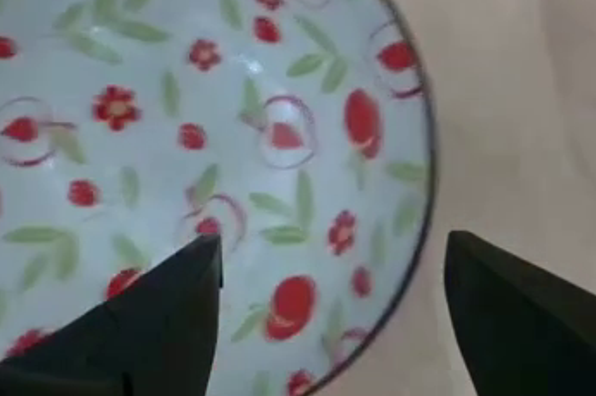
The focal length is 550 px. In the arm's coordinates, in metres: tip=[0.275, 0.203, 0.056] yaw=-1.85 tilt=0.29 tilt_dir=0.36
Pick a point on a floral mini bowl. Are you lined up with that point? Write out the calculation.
Floral mini bowl: at (154, 104)
Spot straight below the gripper: (338, 203)
Error right in the image ≈ -0.054 m
Error up in the image ≈ 0.027 m
Image right, in the arm's axes = (cos(yaw), sin(yaw)) = (cos(-1.85), sin(-1.85)) = (-0.276, -0.961)
Image up, in the arm's axes = (-sin(yaw), cos(yaw)) = (0.961, -0.276)
Move = error right · image right + error up · image up = -0.054 · (-0.276, -0.961) + 0.027 · (0.961, -0.276) = (0.041, 0.044) m
New position = tip + move = (0.275, 0.203) + (0.041, 0.044) = (0.316, 0.247) m
Distance to move = √(0.041² + 0.044²) = 0.060 m
Lined up (within 0.02 m)? 0.060 ≥ 0.02, so no
